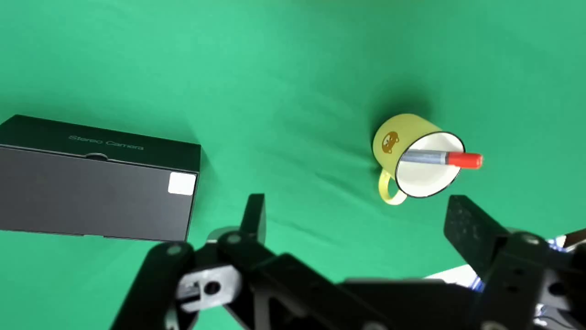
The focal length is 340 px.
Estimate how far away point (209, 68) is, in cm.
39.2
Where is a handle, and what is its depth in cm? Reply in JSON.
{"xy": [383, 185], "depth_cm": 49.0}
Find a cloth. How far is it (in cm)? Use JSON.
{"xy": [293, 91], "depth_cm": 42.6}
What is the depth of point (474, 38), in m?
0.445
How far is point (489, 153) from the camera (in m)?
0.549
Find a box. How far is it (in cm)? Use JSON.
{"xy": [96, 183], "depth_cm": 35.0}
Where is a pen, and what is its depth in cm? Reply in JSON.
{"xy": [433, 157], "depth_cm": 43.3}
